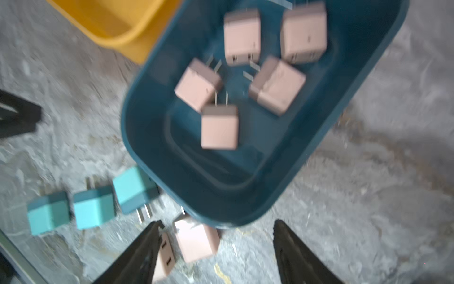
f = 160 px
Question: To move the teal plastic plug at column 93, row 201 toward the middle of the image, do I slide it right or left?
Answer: right

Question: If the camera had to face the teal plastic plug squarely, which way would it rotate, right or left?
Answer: left

